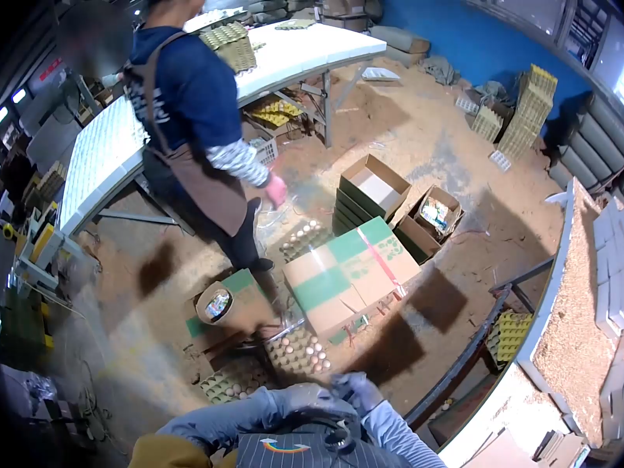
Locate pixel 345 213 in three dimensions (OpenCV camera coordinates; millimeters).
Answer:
(158, -97, 1121)

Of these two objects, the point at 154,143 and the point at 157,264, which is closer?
the point at 154,143

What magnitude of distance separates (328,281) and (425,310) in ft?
2.925

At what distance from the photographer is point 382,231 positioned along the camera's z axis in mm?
884

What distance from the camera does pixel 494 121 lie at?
5.509 feet

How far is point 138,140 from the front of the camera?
94.1cm

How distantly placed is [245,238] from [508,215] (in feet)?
6.338

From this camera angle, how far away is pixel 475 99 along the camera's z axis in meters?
2.071

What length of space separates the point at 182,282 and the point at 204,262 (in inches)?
9.66

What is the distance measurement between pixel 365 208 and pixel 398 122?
1.502m

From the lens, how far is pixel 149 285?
5.149 ft

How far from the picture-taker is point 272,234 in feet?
5.253

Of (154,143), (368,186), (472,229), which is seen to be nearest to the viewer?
(154,143)

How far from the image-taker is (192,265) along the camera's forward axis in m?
1.536

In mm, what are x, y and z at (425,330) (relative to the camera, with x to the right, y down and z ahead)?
(676, 590, 1245)

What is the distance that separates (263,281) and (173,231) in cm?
88.9

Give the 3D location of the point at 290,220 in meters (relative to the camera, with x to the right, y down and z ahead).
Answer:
(-0.146, -0.093, 1.604)

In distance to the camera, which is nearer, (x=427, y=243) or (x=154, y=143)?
(x=154, y=143)

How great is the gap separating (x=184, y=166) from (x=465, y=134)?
2.407m

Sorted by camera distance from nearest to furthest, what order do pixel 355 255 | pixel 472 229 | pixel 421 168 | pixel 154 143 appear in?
pixel 154 143, pixel 355 255, pixel 472 229, pixel 421 168

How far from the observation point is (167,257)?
1586 mm

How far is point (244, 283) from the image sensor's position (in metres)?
1.165

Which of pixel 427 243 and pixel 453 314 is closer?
pixel 427 243
